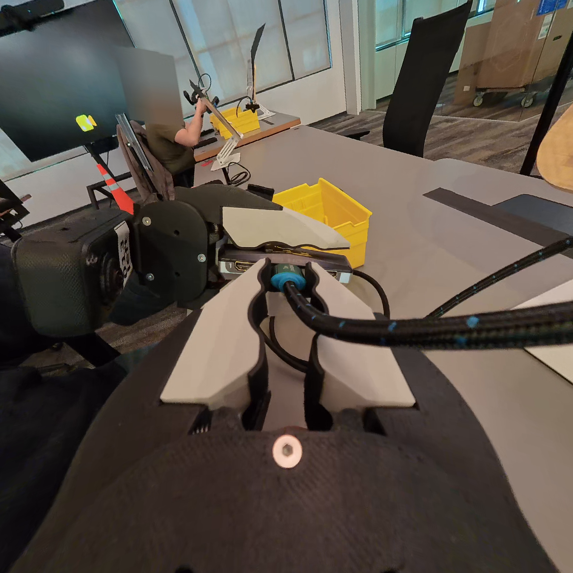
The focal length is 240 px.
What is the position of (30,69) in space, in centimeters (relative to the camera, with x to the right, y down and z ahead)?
(-254.9, -215.7, 239.5)

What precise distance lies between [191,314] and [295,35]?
5.577m

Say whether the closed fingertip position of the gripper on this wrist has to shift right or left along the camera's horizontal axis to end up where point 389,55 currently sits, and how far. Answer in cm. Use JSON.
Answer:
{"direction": "right", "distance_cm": 178.8}

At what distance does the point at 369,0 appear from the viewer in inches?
141.09

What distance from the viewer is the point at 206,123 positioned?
3.384 m

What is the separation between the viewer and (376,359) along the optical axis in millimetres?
75

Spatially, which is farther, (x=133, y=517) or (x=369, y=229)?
(x=369, y=229)

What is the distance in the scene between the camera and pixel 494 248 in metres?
0.385

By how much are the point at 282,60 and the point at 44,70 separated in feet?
10.826

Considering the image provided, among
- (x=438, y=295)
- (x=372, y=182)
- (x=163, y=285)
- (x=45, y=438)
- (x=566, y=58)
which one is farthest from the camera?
(x=566, y=58)

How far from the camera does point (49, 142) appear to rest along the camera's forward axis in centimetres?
275.0

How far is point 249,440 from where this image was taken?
5.1cm

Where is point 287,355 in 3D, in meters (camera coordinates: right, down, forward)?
(0.001, 0.095, 0.331)

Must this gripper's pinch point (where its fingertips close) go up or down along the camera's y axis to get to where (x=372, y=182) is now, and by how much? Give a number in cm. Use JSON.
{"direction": "up", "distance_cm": 28.1}

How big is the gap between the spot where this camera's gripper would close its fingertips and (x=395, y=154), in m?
0.860

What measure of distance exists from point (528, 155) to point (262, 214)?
1986 millimetres

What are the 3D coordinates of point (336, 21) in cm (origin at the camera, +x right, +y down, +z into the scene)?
(80.7, -428.4, 387.9)

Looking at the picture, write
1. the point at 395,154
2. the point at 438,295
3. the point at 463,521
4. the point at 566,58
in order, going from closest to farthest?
the point at 463,521, the point at 438,295, the point at 395,154, the point at 566,58

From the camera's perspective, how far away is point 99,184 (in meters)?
3.166

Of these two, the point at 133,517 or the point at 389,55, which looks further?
the point at 389,55

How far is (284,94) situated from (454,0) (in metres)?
3.001

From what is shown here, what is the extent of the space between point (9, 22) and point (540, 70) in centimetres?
504.3

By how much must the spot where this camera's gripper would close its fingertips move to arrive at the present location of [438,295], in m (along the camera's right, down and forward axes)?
(0.220, 0.027, 0.196)

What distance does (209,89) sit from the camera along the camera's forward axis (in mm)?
4001

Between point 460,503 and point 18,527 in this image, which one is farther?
point 18,527

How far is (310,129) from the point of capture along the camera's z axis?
55.83 inches

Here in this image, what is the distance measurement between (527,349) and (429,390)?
0.990 feet
